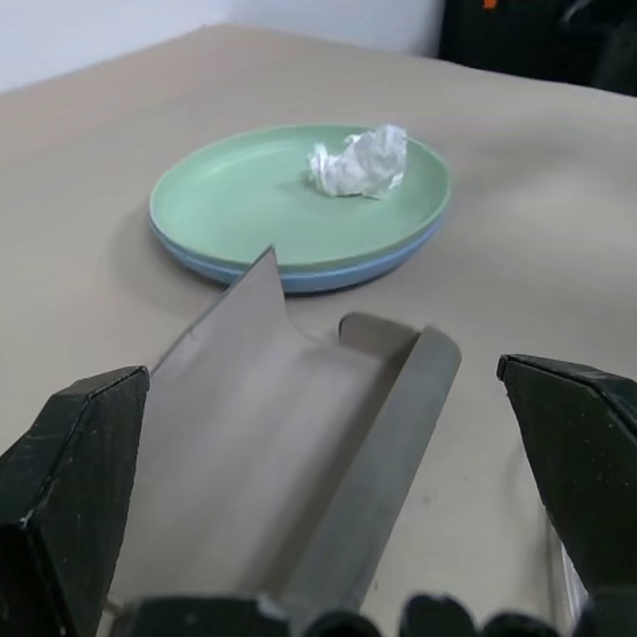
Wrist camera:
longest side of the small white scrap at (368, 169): 2.6 in
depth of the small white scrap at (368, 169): 14.0 in
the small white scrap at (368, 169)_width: 1.8 in
